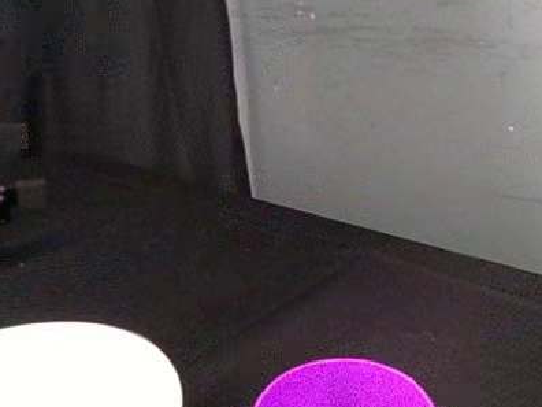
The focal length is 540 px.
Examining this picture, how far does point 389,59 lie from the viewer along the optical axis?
0.762 m

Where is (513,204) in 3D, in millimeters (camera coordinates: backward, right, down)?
(-696, 323, 2)

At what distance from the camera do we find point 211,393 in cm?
30.3

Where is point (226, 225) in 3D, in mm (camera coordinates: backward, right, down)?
(-525, -42, 22)

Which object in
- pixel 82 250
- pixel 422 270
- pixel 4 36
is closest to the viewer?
pixel 422 270

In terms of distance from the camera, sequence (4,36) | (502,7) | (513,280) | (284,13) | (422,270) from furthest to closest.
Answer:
(284,13)
(4,36)
(502,7)
(422,270)
(513,280)

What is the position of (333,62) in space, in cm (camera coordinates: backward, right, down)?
(-83.0, 9.6, -21.5)

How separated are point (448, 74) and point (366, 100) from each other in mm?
137

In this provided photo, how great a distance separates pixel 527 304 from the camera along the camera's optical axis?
357 mm

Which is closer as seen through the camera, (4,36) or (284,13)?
(4,36)

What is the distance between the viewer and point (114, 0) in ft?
2.857

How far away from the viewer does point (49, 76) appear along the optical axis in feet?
2.782

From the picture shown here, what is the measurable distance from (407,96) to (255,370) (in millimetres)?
546

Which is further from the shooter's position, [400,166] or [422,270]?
[400,166]

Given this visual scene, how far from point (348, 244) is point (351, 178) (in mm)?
423

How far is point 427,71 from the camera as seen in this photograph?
0.728 m

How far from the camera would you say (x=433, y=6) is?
696 millimetres

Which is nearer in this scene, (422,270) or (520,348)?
(520,348)

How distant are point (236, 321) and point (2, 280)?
0.707 ft

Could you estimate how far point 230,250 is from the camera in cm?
47.6

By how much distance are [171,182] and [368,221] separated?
35.3 centimetres

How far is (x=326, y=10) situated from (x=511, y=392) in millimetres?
660

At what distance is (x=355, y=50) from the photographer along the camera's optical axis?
796 mm
